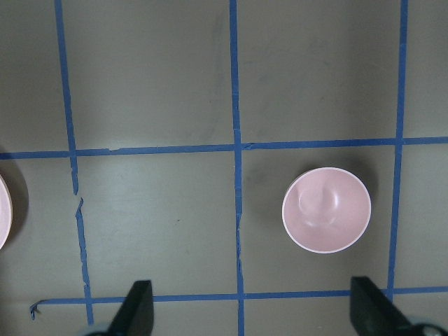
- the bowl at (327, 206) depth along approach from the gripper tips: 322 millimetres
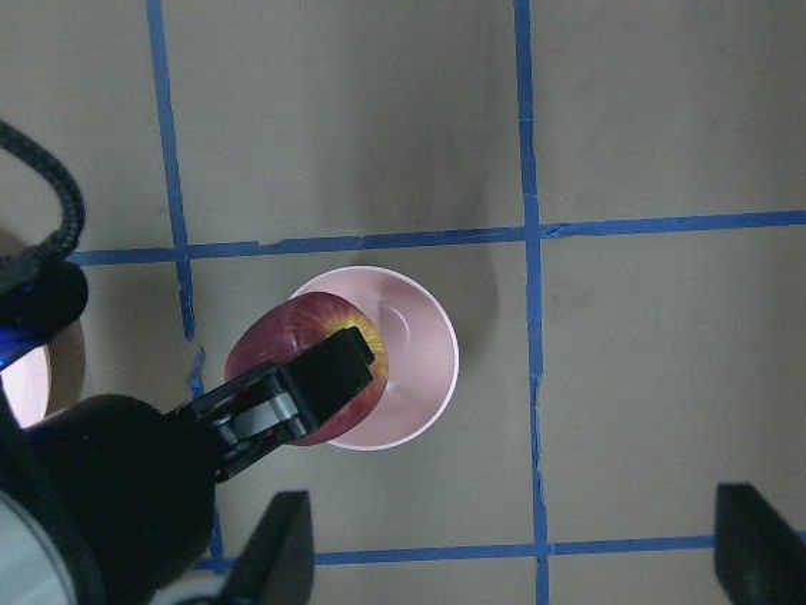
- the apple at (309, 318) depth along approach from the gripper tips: 172 millimetres
